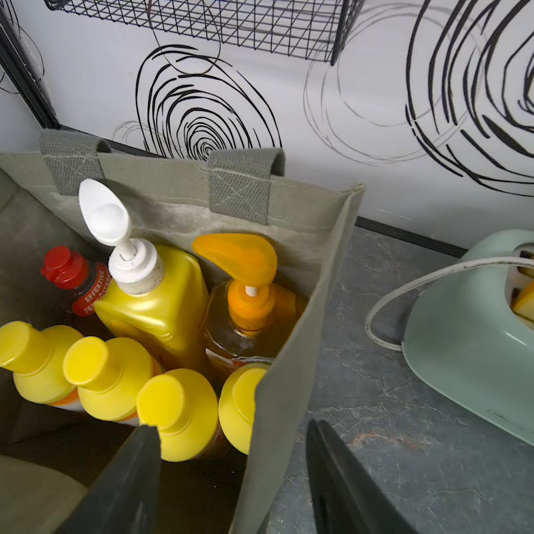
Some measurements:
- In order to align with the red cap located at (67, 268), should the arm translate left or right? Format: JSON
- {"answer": "left"}
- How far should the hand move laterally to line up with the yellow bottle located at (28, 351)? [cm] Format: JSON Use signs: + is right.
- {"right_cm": -13.2}
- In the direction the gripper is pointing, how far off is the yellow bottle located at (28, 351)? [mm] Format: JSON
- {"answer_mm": 86}
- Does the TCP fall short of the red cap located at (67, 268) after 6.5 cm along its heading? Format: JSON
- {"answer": true}
